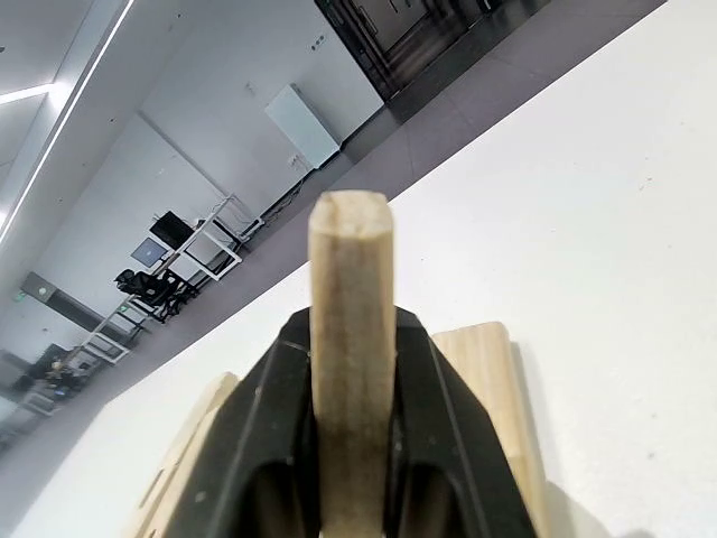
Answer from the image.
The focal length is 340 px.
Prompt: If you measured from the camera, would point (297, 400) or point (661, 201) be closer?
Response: point (297, 400)

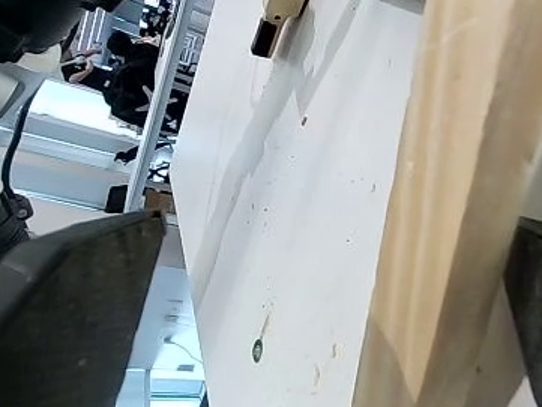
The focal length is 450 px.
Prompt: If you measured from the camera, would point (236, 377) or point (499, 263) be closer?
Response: point (499, 263)

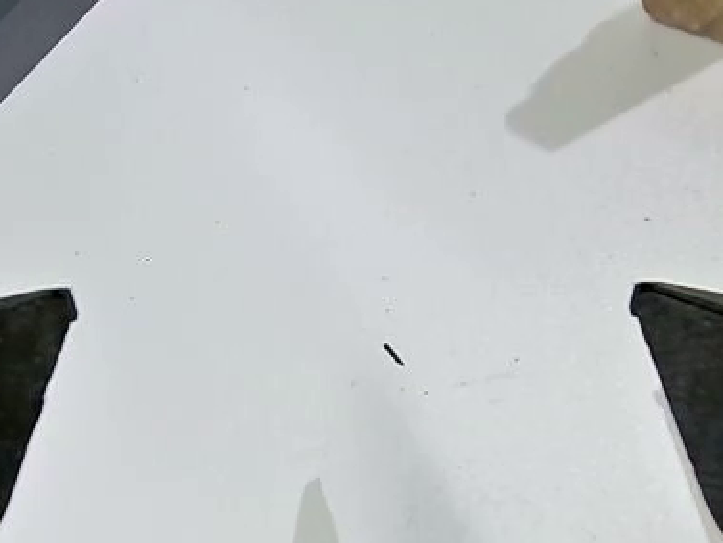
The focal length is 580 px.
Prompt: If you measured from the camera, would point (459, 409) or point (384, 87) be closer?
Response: point (459, 409)

